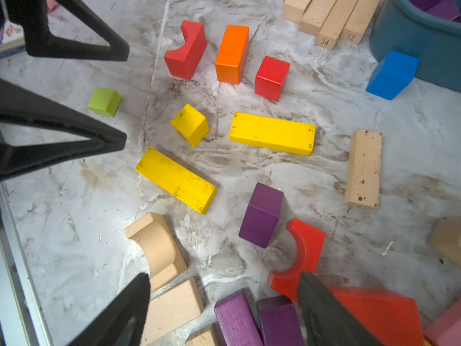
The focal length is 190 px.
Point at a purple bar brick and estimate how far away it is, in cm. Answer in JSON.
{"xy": [260, 220], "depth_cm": 18.0}
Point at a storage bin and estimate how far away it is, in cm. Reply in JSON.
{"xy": [454, 67], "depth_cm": 18.9}
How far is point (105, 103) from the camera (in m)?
0.246
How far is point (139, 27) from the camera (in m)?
0.302
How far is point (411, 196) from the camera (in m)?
0.192
